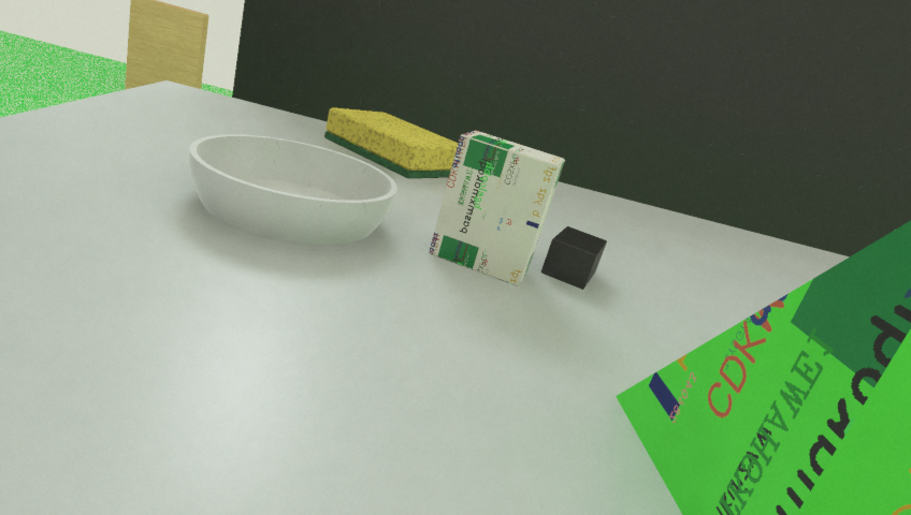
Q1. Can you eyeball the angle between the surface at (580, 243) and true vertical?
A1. 89°

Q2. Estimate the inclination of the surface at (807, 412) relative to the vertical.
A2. 0°

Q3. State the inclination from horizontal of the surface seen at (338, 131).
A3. 86°

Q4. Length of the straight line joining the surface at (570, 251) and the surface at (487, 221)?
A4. 54 mm

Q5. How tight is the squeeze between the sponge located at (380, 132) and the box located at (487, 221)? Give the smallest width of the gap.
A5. 122 mm

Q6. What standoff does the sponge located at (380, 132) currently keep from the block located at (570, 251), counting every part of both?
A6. 138 mm

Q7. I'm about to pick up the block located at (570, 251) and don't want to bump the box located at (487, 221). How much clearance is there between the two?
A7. 8 mm

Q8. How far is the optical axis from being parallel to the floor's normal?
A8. 70°

